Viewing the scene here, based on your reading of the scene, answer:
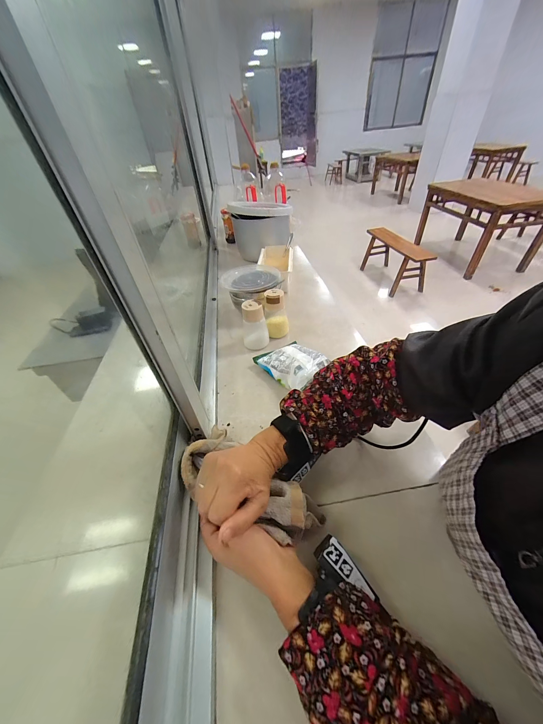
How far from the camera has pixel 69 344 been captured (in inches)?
43.71

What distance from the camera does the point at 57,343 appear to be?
1079 mm

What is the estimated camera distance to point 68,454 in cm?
45.8

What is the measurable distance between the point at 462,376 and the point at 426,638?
0.28 metres

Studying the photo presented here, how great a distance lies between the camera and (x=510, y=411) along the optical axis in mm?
207

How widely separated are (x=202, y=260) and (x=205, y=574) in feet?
3.42

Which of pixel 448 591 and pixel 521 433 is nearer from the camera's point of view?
pixel 521 433

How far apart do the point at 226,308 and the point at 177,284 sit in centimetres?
30.8

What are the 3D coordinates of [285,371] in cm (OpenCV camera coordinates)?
(2.8, 1.9, 51.3)

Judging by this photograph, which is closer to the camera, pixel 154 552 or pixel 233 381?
pixel 154 552

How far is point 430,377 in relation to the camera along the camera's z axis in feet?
0.89

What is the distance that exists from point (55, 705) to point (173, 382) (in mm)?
325

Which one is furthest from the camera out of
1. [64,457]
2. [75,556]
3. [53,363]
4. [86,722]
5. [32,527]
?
[53,363]

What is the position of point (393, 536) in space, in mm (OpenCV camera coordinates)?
(156, 224, 332)

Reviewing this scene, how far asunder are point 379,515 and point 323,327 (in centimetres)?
43.6

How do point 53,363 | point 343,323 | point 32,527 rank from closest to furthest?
point 32,527
point 343,323
point 53,363

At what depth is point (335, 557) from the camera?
0.28 m

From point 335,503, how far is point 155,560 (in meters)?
0.23

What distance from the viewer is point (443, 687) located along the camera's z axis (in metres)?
0.20

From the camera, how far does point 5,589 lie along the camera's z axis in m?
0.32

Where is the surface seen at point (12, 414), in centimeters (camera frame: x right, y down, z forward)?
(-127.4, 25.9, 127.4)

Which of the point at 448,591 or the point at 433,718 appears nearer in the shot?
the point at 433,718

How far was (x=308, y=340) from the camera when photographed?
62.8 centimetres
